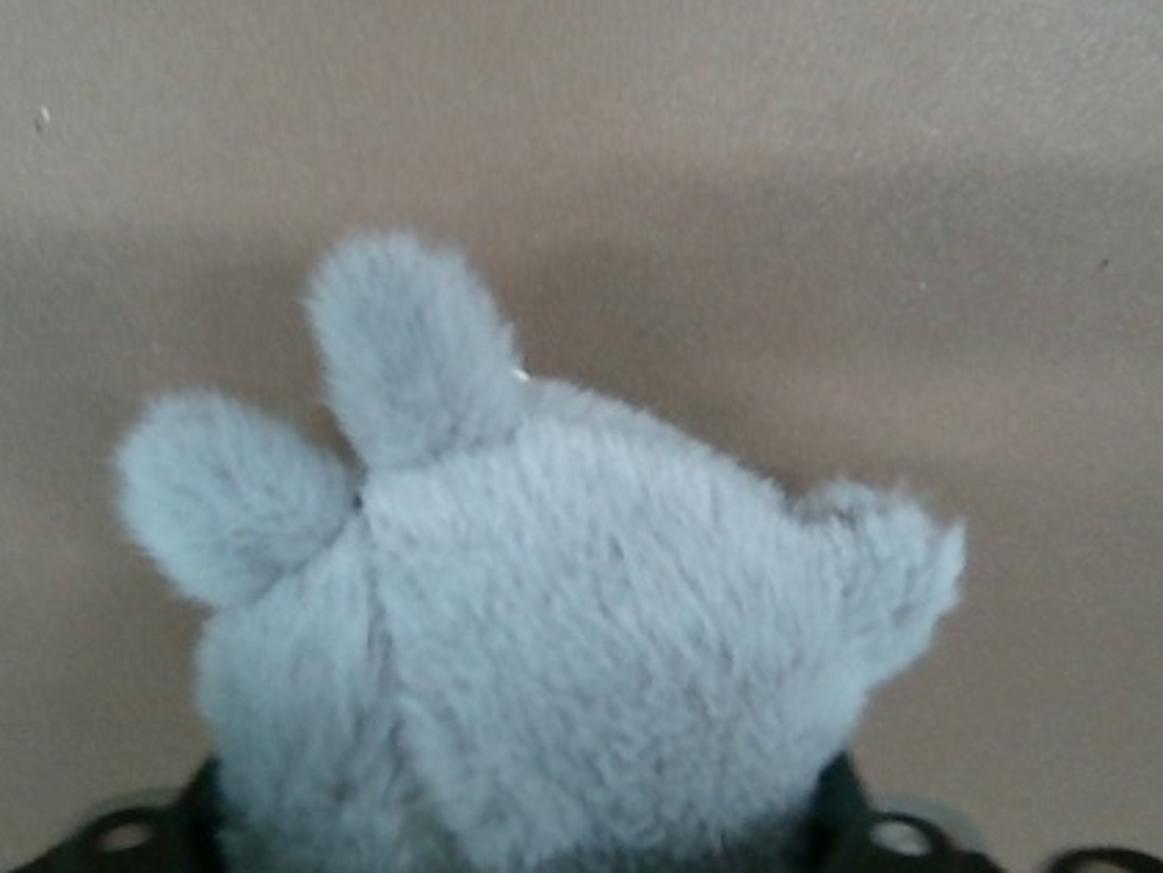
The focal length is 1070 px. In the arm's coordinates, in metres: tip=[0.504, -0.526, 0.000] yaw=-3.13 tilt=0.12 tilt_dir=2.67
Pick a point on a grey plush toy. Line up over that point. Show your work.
Grey plush toy: pixel (545, 628)
Going straight down, the gripper lands at: (540, 764)
Error right in the picture ≈ 0.000 m
Error up in the picture ≈ 0.040 m
Picture right, in the arm's axes = (cos(yaw), sin(yaw)) = (cos(-3.13), sin(-3.13)) = (-1.000, -0.012)
Picture up, in the arm's axes = (-sin(yaw), cos(yaw)) = (0.012, -1.000)
Move = error right × picture right + error up × picture up = 0.000 × (-1.000, -0.012) + 0.040 × (0.012, -1.000) = (0.000, -0.040) m
New position = tip + move = (0.504, -0.526) + (0.000, -0.040) = (0.504, -0.566) m
Length of the move = √(0.000² + (-0.040)²) = 0.040 m
Lined up before the move (within 0.02 m)? 0.040 ≥ 0.02, so no
